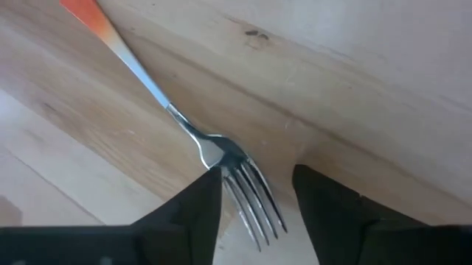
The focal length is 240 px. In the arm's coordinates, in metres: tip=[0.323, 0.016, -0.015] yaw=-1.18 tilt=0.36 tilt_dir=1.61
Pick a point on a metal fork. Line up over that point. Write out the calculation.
Metal fork: at (222, 154)
Where the gripper would land: (259, 174)
Gap right in the image: about -0.018 m
Gap up in the image: about 0.008 m
Image right, in the arm's axes = (cos(yaw), sin(yaw)) = (cos(-1.18), sin(-1.18)) = (0.381, -0.925)
Image up, in the arm's axes = (-sin(yaw), cos(yaw)) = (0.925, 0.381)
Move = gap right * image right + gap up * image up = -0.018 * (0.381, -0.925) + 0.008 * (0.925, 0.381) = (0.001, 0.020) m
New position = tip + move = (0.323, 0.016) + (0.001, 0.020) = (0.324, 0.036) m
Distance to move = sqrt(0.001^2 + 0.020^2) = 0.02002 m
Lined up already (within 0.02 m)? 0.02002 >= 0.02, so no
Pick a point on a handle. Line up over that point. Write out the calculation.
Handle: at (96, 21)
Where the gripper would land: (259, 174)
Gap right in the image: about -0.081 m
Gap up in the image: about 0.068 m
Image right, in the arm's axes = (cos(yaw), sin(yaw)) = (cos(-1.18), sin(-1.18)) = (0.381, -0.925)
Image up, in the arm's axes = (-sin(yaw), cos(yaw)) = (0.925, 0.381)
Move = gap right * image right + gap up * image up = -0.081 * (0.381, -0.925) + 0.068 * (0.925, 0.381) = (0.032, 0.101) m
New position = tip + move = (0.323, 0.016) + (0.032, 0.101) = (0.355, 0.117) m
Distance to move = sqrt(0.032^2 + 0.101^2) = 0.106 m
Lined up already (within 0.02 m)? 0.106 >= 0.02, so no
